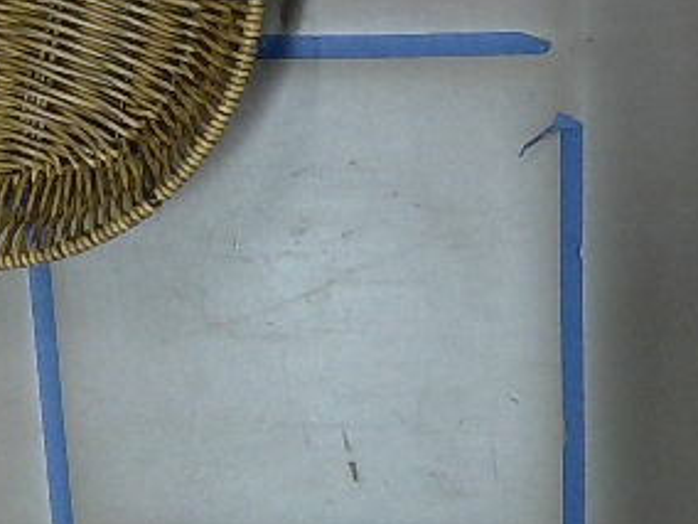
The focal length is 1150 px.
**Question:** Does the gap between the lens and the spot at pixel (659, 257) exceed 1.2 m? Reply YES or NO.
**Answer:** NO

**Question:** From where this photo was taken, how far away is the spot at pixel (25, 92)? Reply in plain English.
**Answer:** Judging by eye, the spot at pixel (25, 92) is 0.515 m from the camera.

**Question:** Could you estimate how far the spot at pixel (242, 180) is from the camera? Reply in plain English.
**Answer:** The camera sees the spot at pixel (242, 180) at a depth of 0.515 m.

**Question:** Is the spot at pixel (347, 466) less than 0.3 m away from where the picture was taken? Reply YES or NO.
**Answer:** NO

